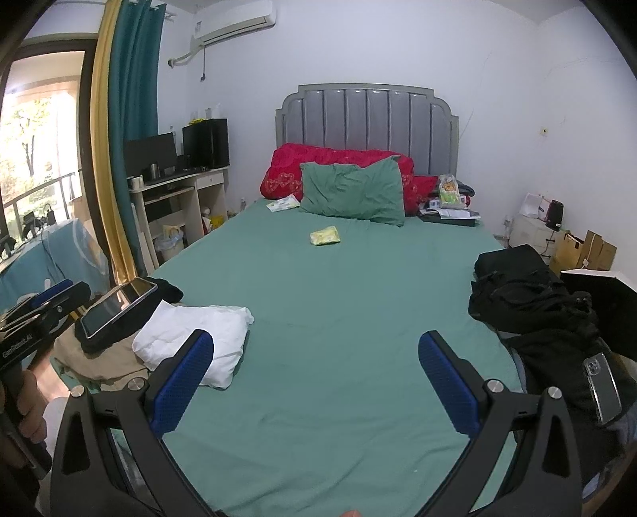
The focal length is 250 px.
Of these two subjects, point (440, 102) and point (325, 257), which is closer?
point (325, 257)

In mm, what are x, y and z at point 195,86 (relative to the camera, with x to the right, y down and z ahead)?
(-1185, -1712, 1675)

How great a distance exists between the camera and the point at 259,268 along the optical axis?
82.2 centimetres

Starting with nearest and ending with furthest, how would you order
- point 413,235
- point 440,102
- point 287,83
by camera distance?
point 413,235, point 440,102, point 287,83

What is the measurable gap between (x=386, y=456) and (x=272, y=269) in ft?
2.151

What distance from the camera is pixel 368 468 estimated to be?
26.5 cm

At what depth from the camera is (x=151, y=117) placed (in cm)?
138.7

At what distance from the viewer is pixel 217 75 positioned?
160.8 cm

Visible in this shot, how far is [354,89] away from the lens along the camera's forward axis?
149.5 cm

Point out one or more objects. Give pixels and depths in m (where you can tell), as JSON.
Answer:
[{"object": "small yellow packet", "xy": [326, 236], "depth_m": 0.992}, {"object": "white garment", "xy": [229, 335], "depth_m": 0.460}, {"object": "phone", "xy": [601, 388]}, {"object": "black clothes", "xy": [530, 302]}]

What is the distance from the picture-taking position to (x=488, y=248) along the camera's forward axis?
0.927m

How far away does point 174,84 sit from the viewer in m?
1.550

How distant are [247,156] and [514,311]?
7.006 ft

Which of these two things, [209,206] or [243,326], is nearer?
[243,326]

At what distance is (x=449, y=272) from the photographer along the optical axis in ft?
2.500

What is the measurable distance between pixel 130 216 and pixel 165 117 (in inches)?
42.65

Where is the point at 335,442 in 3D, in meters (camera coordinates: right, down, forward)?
(0.027, 0.283, 0.313)

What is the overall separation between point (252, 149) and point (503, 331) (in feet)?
6.947
